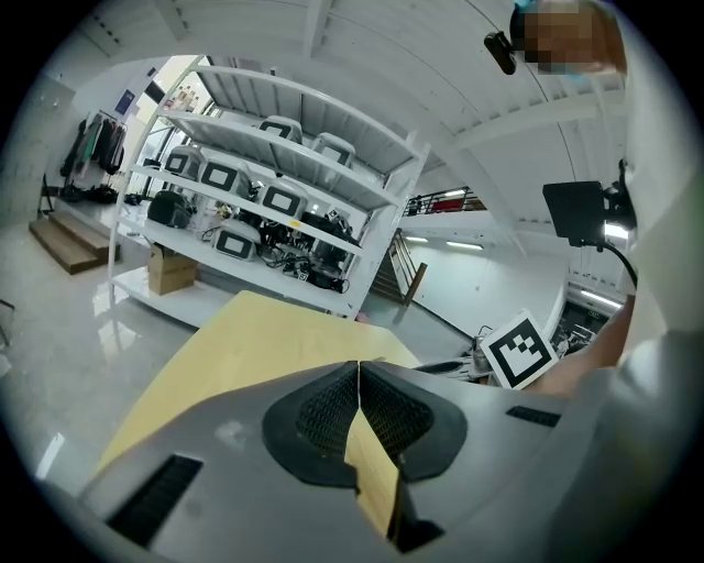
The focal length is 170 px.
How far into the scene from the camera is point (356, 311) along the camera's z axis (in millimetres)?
1187

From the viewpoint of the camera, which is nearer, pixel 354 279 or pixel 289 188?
pixel 289 188

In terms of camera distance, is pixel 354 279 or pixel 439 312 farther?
pixel 439 312

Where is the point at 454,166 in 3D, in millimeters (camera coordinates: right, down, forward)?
(1343, -1546, 1763)

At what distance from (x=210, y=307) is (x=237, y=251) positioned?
52.0 cm

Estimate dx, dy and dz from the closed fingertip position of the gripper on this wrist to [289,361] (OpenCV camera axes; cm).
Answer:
(-13.7, 10.5, 19.2)

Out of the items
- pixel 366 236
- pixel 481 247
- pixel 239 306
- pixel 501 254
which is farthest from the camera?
pixel 481 247

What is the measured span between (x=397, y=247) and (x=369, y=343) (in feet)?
17.796

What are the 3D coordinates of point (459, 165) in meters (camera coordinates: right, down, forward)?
(1.374, -1.529, 1.705)

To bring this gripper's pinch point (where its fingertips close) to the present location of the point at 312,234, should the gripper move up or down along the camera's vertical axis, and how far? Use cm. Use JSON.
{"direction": "up", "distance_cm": 33.5}

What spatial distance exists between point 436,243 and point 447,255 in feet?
2.656

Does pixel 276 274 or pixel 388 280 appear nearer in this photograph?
pixel 276 274

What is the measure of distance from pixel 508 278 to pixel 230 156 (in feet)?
17.488

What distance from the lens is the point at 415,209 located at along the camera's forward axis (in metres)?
5.601

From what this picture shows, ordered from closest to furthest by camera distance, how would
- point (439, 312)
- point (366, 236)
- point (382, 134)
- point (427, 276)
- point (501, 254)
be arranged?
point (382, 134) → point (366, 236) → point (501, 254) → point (439, 312) → point (427, 276)

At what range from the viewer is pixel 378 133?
936 millimetres

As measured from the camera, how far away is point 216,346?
0.786ft

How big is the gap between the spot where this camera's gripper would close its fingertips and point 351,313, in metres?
1.084

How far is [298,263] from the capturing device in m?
1.244

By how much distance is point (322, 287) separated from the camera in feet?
4.452

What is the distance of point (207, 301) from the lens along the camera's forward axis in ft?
3.561

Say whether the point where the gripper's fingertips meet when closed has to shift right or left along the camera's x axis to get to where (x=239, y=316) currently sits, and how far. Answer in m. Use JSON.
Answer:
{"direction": "left", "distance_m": 0.294}

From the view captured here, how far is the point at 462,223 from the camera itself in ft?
11.974

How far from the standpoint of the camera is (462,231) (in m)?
4.128

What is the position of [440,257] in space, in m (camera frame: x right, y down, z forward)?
(3.074, -0.859, 5.523)

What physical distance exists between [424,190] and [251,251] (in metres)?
6.226

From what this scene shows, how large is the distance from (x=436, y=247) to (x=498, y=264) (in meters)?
2.483
